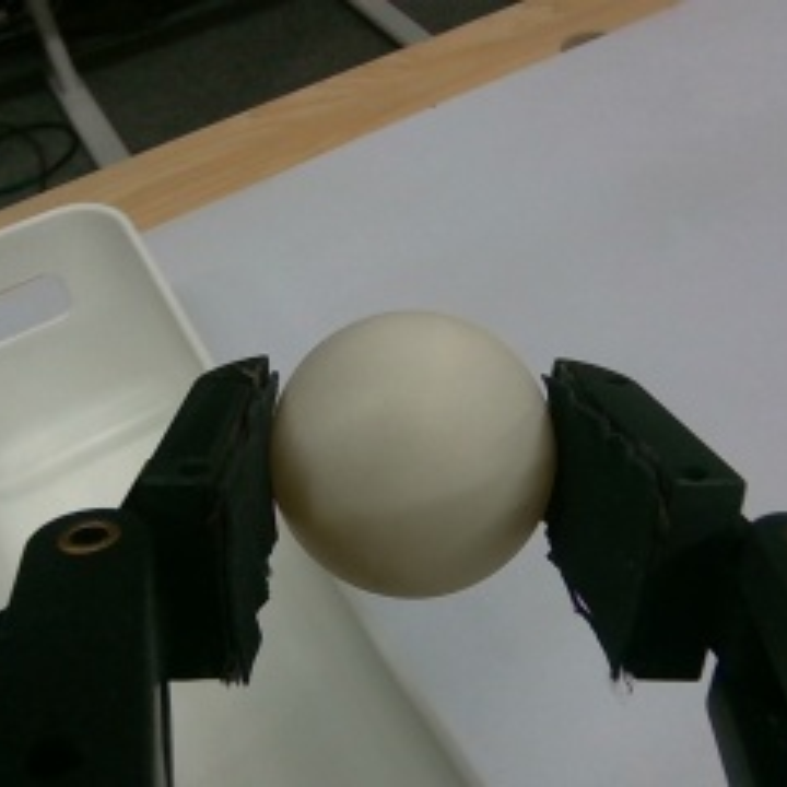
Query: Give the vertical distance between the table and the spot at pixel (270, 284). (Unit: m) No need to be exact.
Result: 0.00 m
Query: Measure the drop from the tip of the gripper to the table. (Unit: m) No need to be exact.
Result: 0.15 m
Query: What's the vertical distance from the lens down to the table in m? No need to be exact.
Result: 0.25 m
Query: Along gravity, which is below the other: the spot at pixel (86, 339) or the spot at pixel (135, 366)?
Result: the spot at pixel (135, 366)
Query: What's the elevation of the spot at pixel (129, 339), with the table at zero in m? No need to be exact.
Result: 0.04 m
